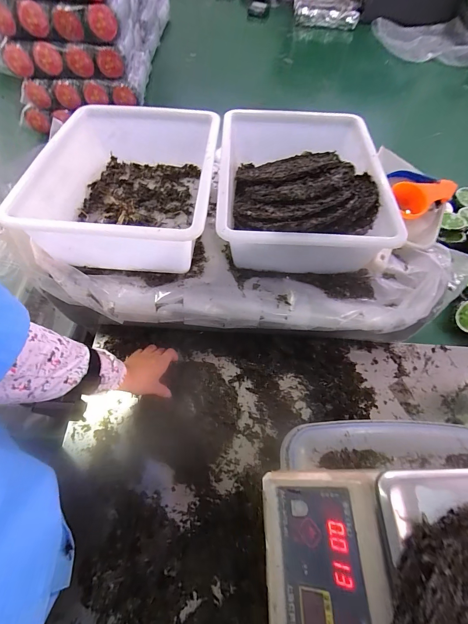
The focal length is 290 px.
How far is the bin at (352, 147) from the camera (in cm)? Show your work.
Endpoints: (214, 226), (405, 226)
True size ≈ 35.4 cm
Apparent size = 405 - 214 = 191 px
Distance = focal length · true size / apparent size = 290 · 35.4 / 191 = 53.7 cm
